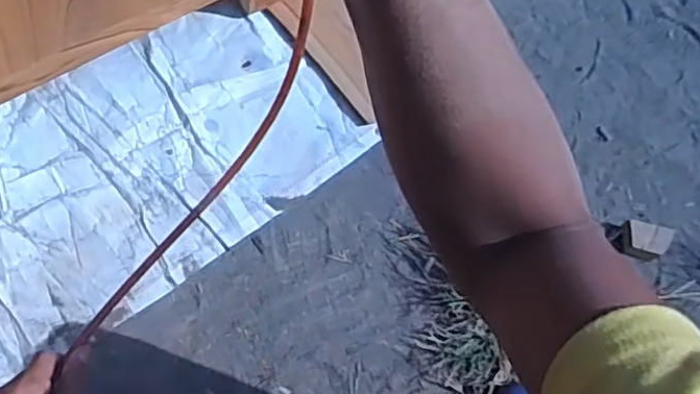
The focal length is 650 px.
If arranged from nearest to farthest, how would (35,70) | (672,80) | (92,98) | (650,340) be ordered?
(650,340) → (35,70) → (92,98) → (672,80)

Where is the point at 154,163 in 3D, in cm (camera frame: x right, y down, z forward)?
(-30.4, -5.3, 98.1)

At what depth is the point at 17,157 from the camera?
94.3cm

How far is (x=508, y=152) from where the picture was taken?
1.192 feet

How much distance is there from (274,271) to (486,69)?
64.9 cm

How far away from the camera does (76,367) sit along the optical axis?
528 millimetres

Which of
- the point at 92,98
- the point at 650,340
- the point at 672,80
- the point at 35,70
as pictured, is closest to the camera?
the point at 650,340

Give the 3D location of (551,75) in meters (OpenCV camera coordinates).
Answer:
(0.319, -0.197, 1.161)

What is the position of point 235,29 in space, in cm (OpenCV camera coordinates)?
(-19.6, -28.0, 109.4)

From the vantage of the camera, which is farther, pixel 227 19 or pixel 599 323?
pixel 227 19

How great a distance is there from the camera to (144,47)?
3.455ft

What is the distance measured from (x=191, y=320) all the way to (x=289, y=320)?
0.14 meters

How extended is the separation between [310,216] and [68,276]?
1.224ft

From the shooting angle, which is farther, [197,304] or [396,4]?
[197,304]

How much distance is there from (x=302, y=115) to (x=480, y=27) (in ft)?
2.38

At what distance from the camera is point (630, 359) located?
0.30 m

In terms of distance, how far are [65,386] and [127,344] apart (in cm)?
35.8

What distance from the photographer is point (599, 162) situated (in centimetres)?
111.3

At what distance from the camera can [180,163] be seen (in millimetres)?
993

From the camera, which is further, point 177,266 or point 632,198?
point 632,198

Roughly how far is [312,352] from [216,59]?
50.3cm

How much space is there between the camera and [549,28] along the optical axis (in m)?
1.20

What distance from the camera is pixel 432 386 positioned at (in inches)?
36.00
